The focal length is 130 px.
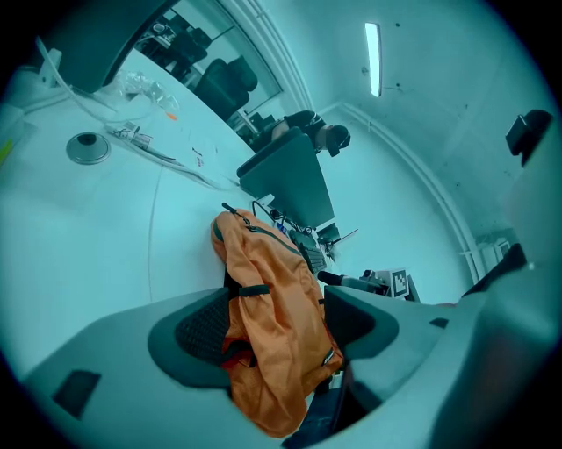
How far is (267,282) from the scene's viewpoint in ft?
0.470

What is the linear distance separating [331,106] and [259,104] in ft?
5.343

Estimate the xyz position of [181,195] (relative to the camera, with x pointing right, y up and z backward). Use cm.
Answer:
(-16.1, 4.9, -18.6)

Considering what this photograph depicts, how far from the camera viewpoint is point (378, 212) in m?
1.788

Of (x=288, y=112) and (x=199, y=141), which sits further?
(x=288, y=112)

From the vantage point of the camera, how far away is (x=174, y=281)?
11.9 centimetres

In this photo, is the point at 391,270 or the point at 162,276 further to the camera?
the point at 391,270

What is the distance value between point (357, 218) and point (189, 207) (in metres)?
2.197

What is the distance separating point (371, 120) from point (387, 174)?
1.151 m

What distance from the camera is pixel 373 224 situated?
1.792 m

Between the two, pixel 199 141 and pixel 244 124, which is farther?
pixel 244 124

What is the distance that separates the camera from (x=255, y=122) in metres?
2.446

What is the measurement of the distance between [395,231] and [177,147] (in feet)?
7.993

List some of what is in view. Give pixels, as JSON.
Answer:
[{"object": "round disc", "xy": [89, 148]}]

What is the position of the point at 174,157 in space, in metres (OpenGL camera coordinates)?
(-0.193, 0.125, -0.191)

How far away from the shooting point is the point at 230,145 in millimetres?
535

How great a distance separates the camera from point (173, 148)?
197 mm

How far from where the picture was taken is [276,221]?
20.35 inches
